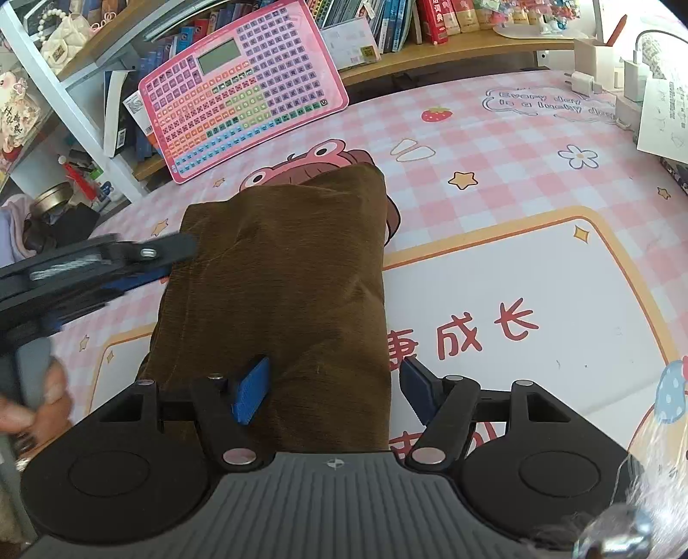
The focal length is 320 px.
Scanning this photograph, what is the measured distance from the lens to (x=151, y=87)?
407 mm

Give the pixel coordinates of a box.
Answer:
(602, 65)

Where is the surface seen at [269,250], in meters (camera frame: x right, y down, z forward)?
(-0.031, -0.018, 0.155)

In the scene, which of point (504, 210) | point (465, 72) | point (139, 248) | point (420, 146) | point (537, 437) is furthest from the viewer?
point (465, 72)

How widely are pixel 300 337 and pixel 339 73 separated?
469mm

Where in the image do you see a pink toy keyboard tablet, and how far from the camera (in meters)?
(245, 86), 0.409 meters

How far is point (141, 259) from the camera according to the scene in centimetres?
12.9

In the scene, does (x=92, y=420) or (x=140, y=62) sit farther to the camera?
(x=140, y=62)

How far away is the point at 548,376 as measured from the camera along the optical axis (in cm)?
14.2

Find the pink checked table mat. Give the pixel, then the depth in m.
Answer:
(495, 172), 0.243 m

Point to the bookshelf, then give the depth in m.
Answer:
(459, 48), 0.370 m

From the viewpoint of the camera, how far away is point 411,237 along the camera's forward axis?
235 mm

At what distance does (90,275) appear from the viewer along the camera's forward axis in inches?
4.15

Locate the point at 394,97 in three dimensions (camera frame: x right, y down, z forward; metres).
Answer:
(0.089, -0.270, 0.397)

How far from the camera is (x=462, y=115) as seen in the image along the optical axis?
31.5cm

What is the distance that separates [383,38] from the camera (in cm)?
40.7

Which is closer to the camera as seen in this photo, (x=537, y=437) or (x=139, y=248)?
(x=537, y=437)

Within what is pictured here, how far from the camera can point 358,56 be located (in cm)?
40.9

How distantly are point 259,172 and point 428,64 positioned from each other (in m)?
0.307

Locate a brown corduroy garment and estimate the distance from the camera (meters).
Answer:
(280, 275), 0.146 meters

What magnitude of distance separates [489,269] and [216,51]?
496 millimetres

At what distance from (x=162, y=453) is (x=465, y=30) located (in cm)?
67.6
